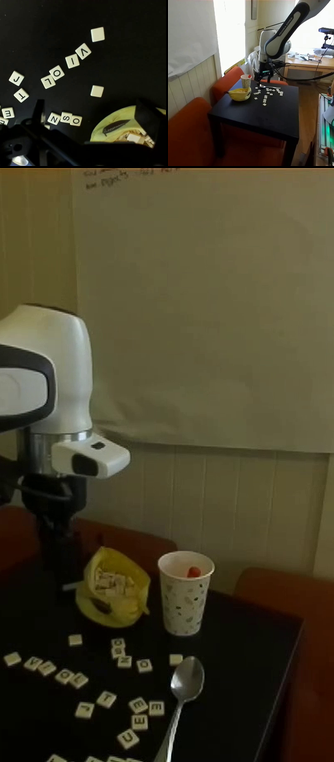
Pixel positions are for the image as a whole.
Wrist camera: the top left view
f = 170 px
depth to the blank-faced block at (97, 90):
29 cm
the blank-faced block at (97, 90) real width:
2 cm
